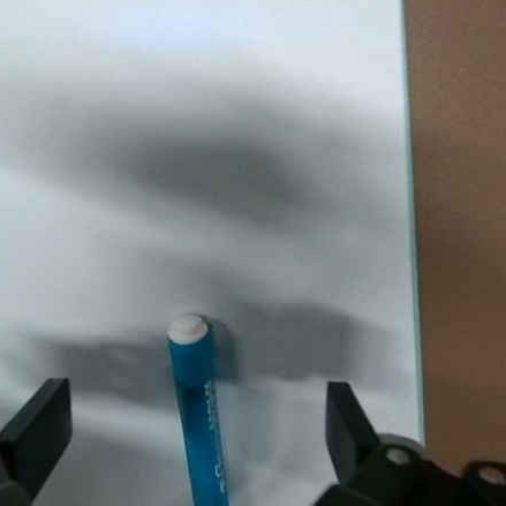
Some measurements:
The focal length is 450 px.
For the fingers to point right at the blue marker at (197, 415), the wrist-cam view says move down.
